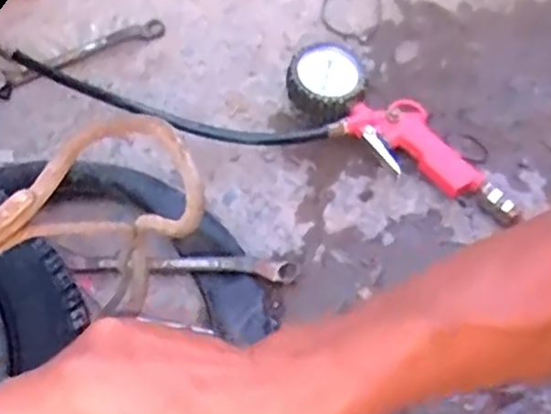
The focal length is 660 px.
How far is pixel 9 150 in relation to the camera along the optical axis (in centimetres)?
61.1

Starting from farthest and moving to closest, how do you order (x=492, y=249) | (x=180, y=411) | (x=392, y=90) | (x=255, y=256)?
(x=392, y=90)
(x=255, y=256)
(x=492, y=249)
(x=180, y=411)

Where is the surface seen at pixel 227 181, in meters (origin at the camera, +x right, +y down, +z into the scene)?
(-0.043, -0.023, 0.598)

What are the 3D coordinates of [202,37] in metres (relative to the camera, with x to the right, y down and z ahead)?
(-0.072, -0.168, 0.655)

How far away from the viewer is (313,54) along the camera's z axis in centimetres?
60.5

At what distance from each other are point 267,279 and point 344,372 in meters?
0.273

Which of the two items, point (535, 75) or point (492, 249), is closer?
point (492, 249)

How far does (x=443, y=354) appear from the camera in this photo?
10.70 inches

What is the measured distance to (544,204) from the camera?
23.09 inches

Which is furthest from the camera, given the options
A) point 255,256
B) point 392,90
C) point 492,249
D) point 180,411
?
point 392,90

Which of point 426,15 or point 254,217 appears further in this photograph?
point 426,15

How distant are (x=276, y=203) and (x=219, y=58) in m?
0.164

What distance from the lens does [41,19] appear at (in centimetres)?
67.0

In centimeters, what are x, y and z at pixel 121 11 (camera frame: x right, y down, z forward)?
(-15.7, -20.1, 68.0)

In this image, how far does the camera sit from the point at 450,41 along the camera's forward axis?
2.133 feet

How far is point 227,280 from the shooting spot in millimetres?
535

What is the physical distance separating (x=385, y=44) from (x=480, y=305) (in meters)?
0.446

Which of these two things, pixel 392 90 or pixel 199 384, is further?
pixel 392 90

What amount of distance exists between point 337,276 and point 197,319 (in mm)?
122

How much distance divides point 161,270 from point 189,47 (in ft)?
0.760

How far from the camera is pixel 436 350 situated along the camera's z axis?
271mm

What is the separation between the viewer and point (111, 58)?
0.655m

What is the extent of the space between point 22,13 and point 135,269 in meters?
0.391
